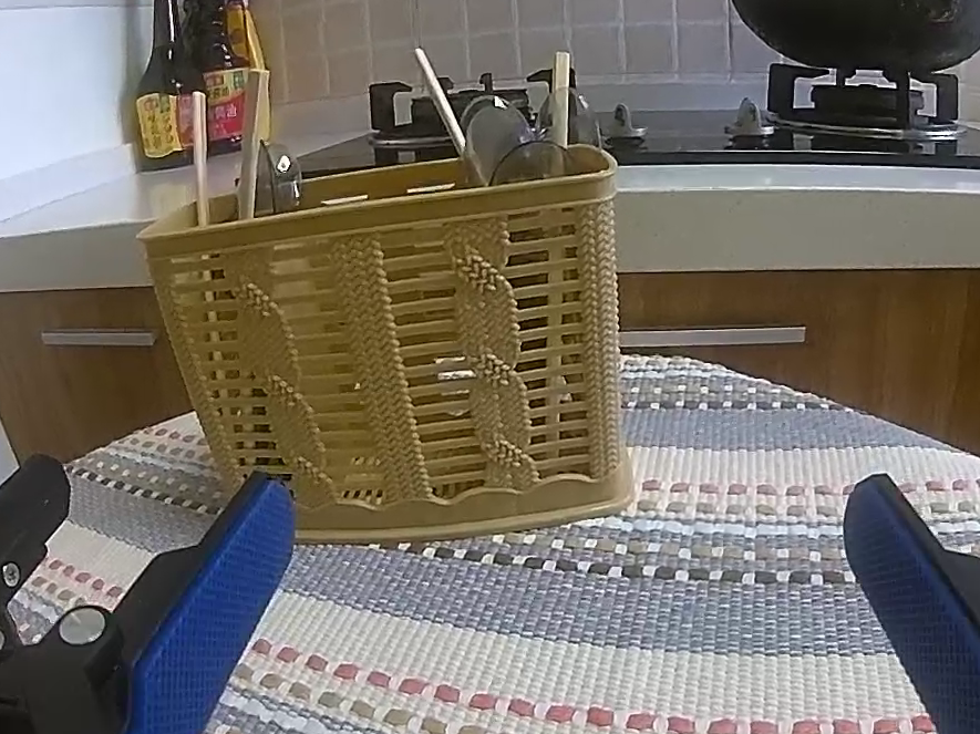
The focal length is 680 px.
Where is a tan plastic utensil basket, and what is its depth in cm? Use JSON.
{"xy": [400, 354], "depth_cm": 24.5}
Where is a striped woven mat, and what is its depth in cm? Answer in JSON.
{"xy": [633, 642], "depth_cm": 21.7}
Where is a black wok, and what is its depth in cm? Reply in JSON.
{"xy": [876, 12], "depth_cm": 52.7}
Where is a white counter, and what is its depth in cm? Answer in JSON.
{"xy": [909, 198], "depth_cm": 37.3}
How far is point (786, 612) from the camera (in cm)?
22.0
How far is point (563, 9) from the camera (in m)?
0.909
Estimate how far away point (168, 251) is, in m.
0.226
